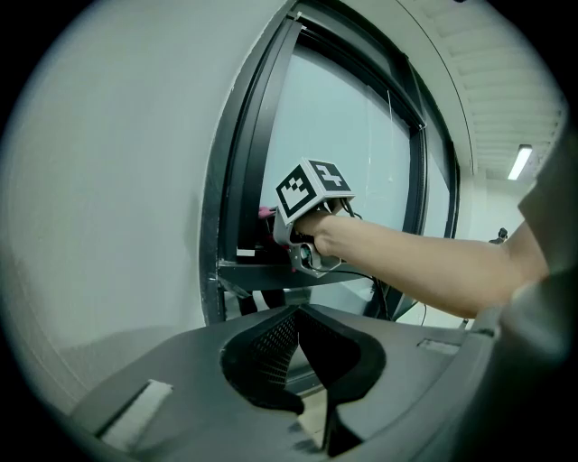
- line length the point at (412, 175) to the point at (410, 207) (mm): 180
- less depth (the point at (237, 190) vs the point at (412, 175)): point at (237, 190)
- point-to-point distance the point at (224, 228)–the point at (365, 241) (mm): 225
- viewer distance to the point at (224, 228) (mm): 233
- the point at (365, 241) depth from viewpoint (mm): 150
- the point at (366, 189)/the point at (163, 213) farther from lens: point at (366, 189)
